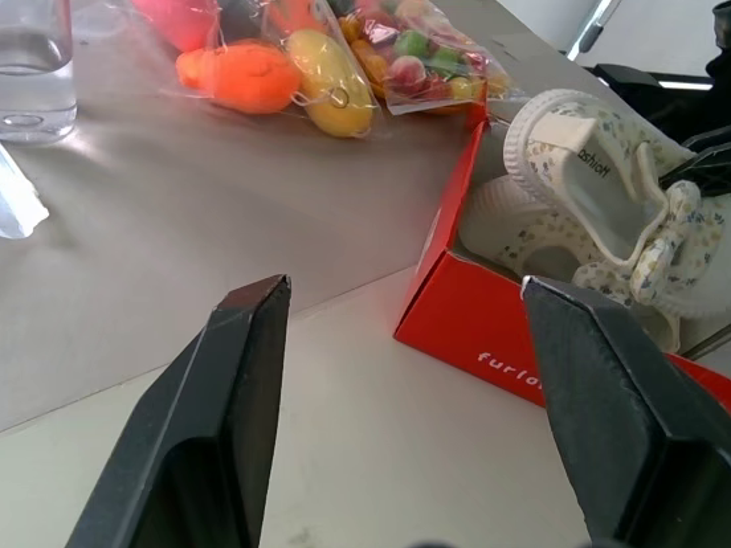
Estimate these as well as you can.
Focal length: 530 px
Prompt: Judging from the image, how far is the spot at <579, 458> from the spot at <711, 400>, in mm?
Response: 21 mm

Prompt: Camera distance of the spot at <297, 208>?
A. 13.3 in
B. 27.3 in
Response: A

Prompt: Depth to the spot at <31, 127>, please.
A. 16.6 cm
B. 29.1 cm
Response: B

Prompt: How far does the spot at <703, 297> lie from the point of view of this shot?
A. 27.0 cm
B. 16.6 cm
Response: A

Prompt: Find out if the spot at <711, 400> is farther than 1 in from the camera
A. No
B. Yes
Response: B

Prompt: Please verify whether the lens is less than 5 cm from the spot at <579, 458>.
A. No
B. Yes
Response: A

